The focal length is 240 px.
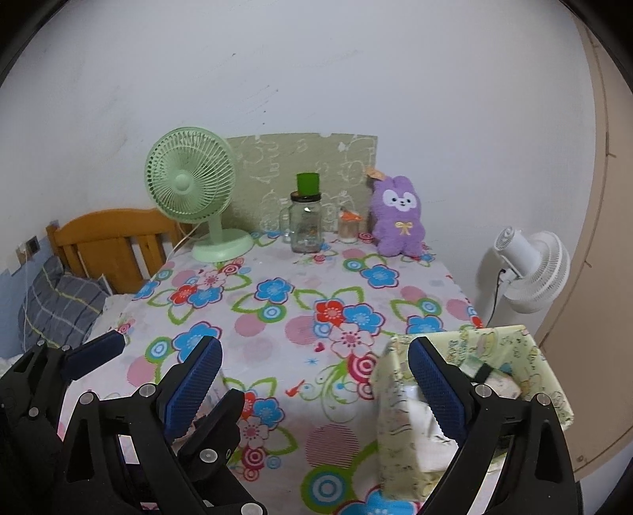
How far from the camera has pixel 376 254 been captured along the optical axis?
0.578m

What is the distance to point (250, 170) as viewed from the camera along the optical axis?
0.617 meters

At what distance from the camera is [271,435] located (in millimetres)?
224

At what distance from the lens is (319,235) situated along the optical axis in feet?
1.874

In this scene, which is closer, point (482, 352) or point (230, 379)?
point (482, 352)

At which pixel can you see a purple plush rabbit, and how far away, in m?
(400,216), 0.548 m

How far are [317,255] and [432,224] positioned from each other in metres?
0.387

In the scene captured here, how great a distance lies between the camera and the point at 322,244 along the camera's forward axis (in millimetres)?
602

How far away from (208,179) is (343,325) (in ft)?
1.207

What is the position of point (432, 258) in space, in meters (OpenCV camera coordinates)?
(0.296, -0.034, 0.564)

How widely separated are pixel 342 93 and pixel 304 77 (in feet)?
0.357

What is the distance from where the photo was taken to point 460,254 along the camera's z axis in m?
0.726

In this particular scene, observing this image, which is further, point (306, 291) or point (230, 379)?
point (306, 291)

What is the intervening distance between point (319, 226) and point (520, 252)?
0.591 m

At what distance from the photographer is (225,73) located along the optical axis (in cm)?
46.1

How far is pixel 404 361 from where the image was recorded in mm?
237

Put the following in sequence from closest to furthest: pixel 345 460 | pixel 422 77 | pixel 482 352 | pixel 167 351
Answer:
pixel 345 460, pixel 482 352, pixel 167 351, pixel 422 77

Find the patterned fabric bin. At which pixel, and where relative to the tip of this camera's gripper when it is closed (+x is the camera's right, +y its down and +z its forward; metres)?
(514, 345), offset (0.253, 0.057, 0.092)

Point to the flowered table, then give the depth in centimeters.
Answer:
(277, 317), 39.4 centimeters

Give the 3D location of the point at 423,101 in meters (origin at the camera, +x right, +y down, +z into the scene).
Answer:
(0.294, -0.459, 0.490)
